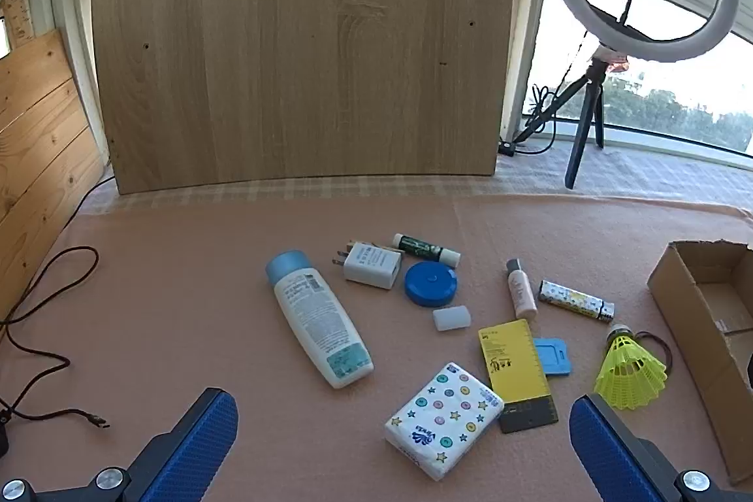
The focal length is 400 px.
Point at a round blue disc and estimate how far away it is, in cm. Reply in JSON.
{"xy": [429, 280], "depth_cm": 37.8}
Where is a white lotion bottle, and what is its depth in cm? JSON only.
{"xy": [317, 316], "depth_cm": 32.4}
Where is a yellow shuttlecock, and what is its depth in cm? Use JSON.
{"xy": [632, 375], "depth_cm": 28.5}
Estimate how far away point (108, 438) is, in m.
0.248
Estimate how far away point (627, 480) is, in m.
0.071
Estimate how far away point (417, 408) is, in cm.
27.2
